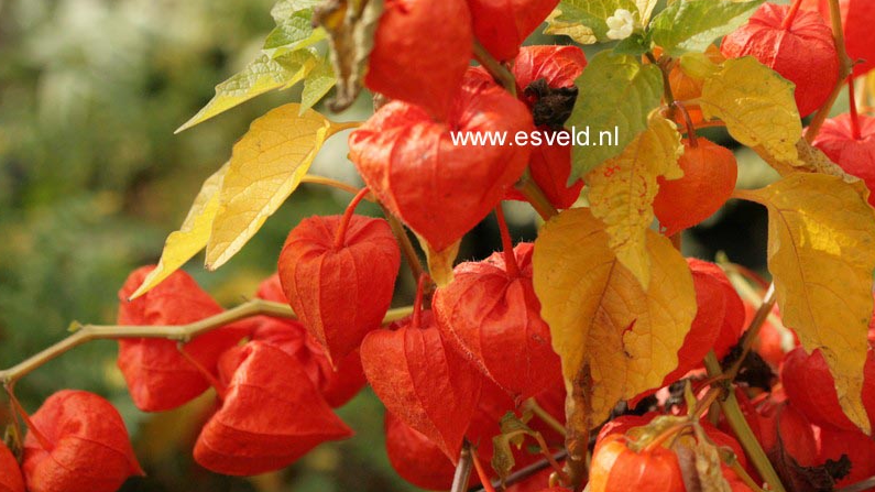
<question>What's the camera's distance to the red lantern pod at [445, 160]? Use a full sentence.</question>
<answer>Relative to the camera, the red lantern pod at [445, 160] sits at a depth of 44.0 cm.</answer>
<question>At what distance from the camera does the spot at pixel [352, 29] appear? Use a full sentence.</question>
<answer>From where the picture was taken, the spot at pixel [352, 29] is about 42.7 cm away.</answer>
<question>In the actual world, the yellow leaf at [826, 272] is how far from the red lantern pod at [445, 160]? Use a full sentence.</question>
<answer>The straight-line distance between the yellow leaf at [826, 272] and the red lantern pod at [445, 160] is 13.2 cm.</answer>
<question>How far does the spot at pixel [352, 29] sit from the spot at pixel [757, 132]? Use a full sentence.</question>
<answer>The 3D distance between the spot at pixel [757, 132] and the spot at pixel [352, 29] comes to 12.6 cm.</answer>
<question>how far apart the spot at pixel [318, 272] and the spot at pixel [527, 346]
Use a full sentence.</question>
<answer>The direct distance between the spot at pixel [318, 272] and the spot at pixel [527, 346] works out to 7.2 cm.</answer>
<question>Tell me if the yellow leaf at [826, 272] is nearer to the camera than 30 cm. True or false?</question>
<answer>False.</answer>
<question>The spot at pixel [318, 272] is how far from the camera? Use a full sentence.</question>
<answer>The estimated depth of the spot at pixel [318, 272] from the camera is 50.9 cm.</answer>
